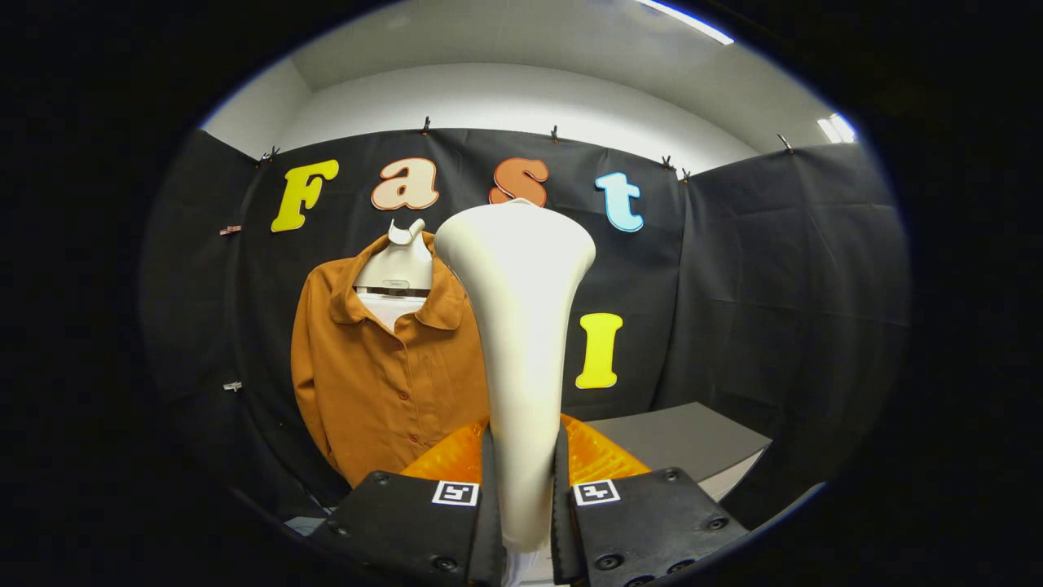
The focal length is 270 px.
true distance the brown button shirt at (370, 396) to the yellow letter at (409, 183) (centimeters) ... 78
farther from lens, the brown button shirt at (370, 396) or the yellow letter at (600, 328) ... yellow letter
